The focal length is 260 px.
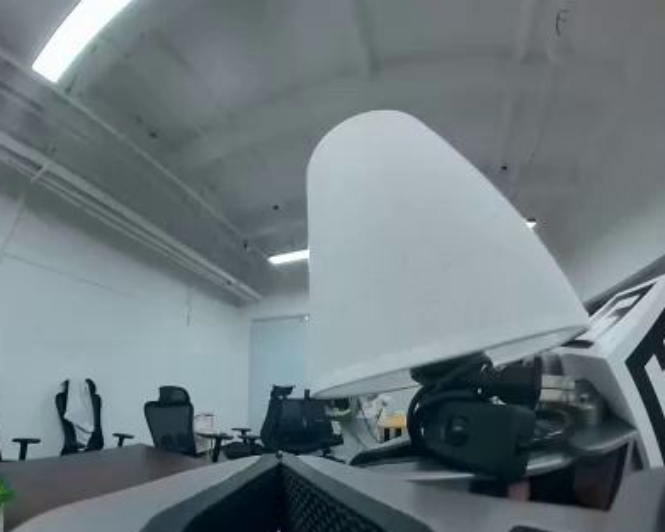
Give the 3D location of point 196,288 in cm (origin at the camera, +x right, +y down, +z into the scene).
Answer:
(-205.3, 27.2, 356.5)

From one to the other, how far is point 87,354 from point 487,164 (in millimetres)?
5166

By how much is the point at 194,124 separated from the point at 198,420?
3.69m

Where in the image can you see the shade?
(431, 257)

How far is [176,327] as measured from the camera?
2.92 m

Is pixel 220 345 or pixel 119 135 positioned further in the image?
pixel 220 345

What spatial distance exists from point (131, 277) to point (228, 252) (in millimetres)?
1738

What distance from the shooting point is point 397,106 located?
8.771 ft

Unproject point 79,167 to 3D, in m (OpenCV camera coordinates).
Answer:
(-2.360, -1.158, 1.805)

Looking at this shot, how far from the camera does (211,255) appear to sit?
3.65 meters

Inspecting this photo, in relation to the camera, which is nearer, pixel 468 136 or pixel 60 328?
pixel 60 328

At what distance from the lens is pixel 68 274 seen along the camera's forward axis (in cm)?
169.5

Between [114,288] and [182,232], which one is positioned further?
[182,232]

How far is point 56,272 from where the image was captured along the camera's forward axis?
157.6 cm

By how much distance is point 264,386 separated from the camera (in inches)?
149.87

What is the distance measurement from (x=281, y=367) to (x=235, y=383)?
0.86m

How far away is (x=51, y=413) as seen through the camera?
109.9 centimetres

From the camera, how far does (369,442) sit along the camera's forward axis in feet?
6.79
